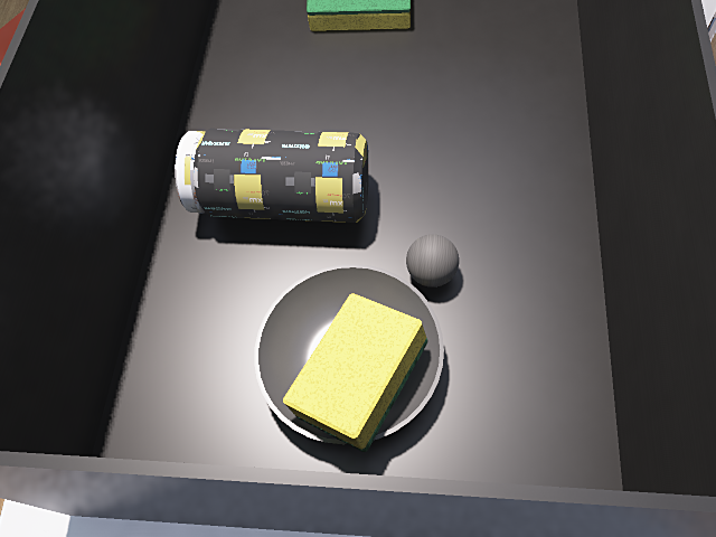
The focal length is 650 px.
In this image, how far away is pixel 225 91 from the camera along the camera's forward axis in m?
0.65

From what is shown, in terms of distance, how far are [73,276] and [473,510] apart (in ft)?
1.04

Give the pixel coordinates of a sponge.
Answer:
[357, 371]

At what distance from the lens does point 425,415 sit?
490 mm

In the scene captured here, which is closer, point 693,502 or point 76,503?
point 693,502

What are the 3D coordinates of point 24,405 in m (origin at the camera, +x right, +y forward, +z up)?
(-0.205, 0.409, -0.084)

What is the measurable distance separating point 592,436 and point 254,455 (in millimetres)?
249

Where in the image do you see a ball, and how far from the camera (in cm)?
(432,260), 50.4 cm

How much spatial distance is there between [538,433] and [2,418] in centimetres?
35.3

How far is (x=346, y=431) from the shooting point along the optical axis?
0.43 metres

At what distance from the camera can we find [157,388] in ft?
1.69

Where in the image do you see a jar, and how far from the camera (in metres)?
(274, 175), 0.517 metres

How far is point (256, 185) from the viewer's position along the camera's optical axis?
52.1cm

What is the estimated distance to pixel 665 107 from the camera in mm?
405

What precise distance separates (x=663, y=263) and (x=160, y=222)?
0.41 meters

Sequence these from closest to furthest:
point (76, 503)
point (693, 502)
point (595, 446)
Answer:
point (693, 502) → point (76, 503) → point (595, 446)

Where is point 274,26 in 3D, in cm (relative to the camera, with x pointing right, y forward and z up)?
(-8.7, 68.7, 25.4)

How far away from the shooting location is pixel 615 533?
0.33 m

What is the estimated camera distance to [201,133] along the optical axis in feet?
1.79
